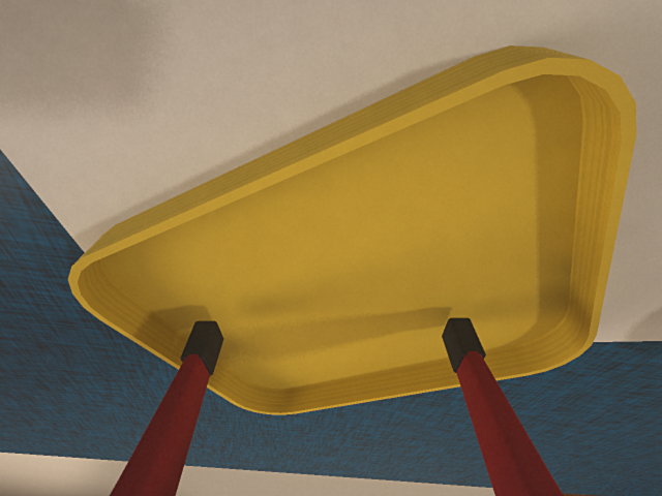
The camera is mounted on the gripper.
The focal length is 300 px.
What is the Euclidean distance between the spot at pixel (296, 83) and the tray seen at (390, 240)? Approximately 2.2 inches.
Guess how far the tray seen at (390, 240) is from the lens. Close to 4.0 inches.
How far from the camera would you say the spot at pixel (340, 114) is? Around 3.1 inches.
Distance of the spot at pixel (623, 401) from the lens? Roughly 7.4 inches.
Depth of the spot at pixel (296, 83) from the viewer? Roughly 2.9 inches from the viewpoint.
